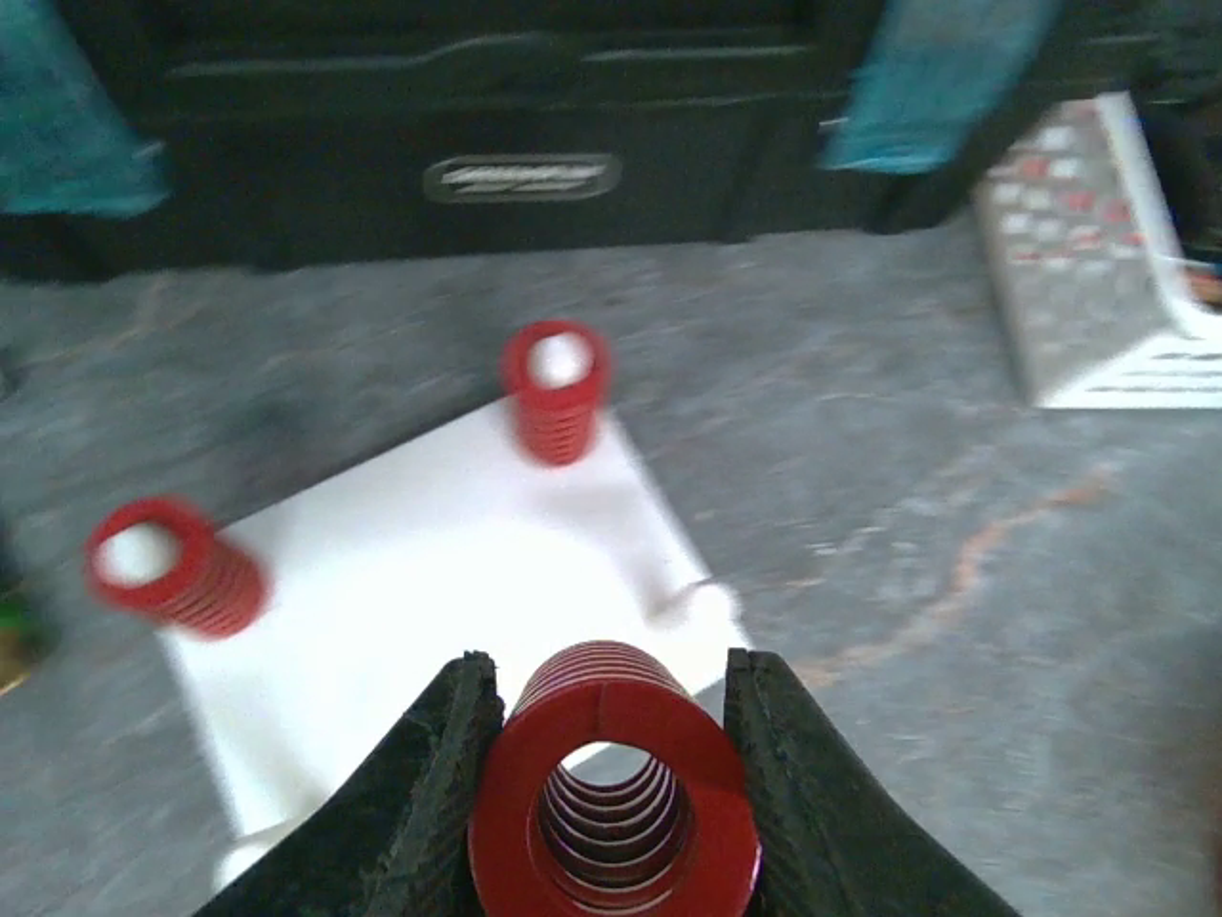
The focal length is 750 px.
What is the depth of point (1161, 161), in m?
0.320
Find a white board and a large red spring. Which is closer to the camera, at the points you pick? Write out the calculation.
White board: pixel (443, 549), depth ≈ 24.9 cm
Large red spring: pixel (663, 841), depth ≈ 8.7 cm
Comparison: 8.7 < 24.9
Closer to the camera: large red spring
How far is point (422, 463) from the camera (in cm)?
25.8
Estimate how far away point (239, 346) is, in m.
0.284
